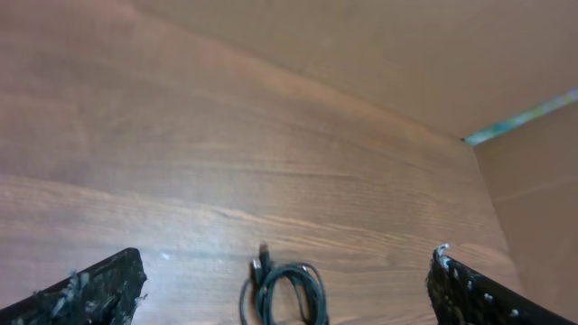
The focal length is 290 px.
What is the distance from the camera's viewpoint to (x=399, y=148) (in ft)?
2.667

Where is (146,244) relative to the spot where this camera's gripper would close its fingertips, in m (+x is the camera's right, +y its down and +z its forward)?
(-0.196, 0.079, 0.307)

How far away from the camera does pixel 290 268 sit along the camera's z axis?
1.505 feet

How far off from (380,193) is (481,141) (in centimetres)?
61.2

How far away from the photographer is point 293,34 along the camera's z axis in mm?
635

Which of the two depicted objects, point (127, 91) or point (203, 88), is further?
point (203, 88)

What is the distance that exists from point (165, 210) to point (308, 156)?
306mm

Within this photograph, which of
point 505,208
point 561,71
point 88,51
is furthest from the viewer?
point 505,208

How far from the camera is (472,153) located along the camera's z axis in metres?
1.036

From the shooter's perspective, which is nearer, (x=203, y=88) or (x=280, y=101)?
(x=203, y=88)

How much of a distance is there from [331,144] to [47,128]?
0.513m

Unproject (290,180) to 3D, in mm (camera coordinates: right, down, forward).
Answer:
(1, 34, 575)

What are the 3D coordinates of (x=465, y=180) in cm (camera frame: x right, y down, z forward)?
(56.1, 5.5, 93.1)

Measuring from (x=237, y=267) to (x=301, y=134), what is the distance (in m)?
0.310

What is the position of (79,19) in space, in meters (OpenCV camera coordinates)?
(-0.355, -0.242, 0.489)

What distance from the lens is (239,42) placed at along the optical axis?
25.56 inches

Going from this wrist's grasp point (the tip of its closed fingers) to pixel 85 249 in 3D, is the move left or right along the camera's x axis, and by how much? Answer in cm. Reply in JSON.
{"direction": "left", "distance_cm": 25.6}

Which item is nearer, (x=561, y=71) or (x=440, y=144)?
(x=561, y=71)

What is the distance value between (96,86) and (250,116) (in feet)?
0.865

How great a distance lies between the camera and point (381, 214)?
2.186 feet

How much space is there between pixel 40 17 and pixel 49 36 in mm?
38

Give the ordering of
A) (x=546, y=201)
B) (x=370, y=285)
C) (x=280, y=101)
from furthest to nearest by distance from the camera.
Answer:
(x=546, y=201) > (x=280, y=101) > (x=370, y=285)

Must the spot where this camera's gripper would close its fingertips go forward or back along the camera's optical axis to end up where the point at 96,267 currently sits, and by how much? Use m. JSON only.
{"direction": "back", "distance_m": 0.019}

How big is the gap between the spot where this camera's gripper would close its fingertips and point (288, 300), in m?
0.422

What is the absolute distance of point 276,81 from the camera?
0.673m

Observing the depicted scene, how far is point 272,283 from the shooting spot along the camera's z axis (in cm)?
44.2

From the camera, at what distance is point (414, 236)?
2.270ft
